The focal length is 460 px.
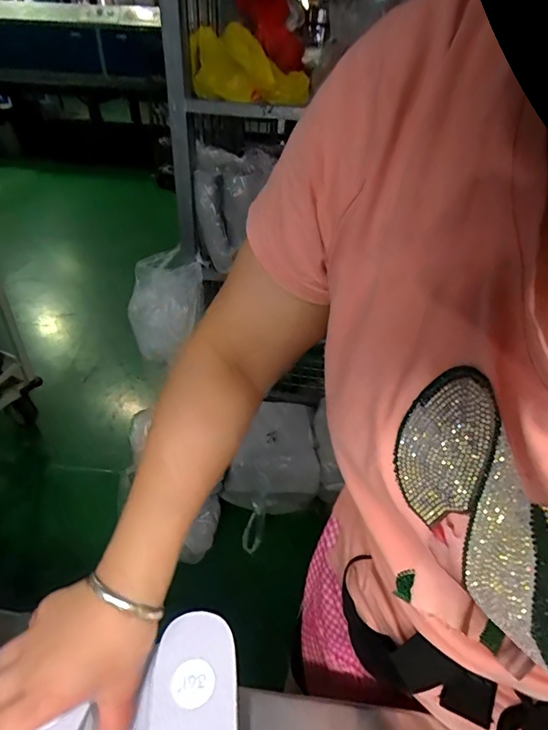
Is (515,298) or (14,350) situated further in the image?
(14,350)

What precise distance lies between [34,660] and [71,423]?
153.6 cm

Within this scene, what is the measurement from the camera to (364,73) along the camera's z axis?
21.3 cm

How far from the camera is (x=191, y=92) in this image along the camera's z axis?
3.238 ft

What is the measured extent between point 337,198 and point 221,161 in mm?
1039

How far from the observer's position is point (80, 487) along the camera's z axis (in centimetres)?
142.0

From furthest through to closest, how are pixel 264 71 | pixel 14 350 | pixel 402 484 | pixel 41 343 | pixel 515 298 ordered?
pixel 41 343 → pixel 14 350 → pixel 264 71 → pixel 402 484 → pixel 515 298

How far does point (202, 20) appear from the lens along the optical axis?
3.275 ft

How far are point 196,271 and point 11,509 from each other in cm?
90.1

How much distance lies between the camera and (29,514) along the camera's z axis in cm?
135.1

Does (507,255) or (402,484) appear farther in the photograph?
(402,484)

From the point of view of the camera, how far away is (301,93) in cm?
106.0

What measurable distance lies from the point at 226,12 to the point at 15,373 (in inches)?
50.27

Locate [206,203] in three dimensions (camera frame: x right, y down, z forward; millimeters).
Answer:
(-163, -393, 1111)

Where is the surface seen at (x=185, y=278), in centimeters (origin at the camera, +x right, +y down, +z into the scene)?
(-22.7, -22.1, 117.4)

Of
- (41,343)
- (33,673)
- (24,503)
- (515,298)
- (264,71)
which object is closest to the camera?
(515,298)

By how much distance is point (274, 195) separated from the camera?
0.27 m

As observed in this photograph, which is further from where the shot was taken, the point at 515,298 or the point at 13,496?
the point at 13,496

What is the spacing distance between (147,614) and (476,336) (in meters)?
0.26

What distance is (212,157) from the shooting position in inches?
44.30

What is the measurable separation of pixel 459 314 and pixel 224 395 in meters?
0.18

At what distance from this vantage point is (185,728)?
10.72 inches

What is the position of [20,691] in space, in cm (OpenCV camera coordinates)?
(-15.0, 19.3, 27.1)
